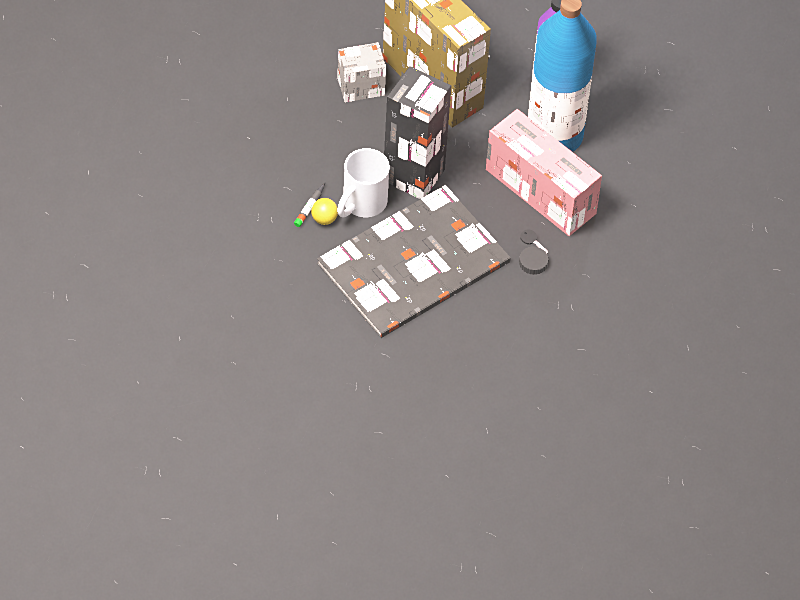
Looking through the camera, the cap at pixel x=533, y=260 is about 4.70 metres away.
The box at pixel x=543, y=172 lies at a distance from the cap at pixel x=533, y=260 of about 0.13 metres.
From where the picture was taken, the mug at pixel x=365, y=184 is about 4.68 metres away.
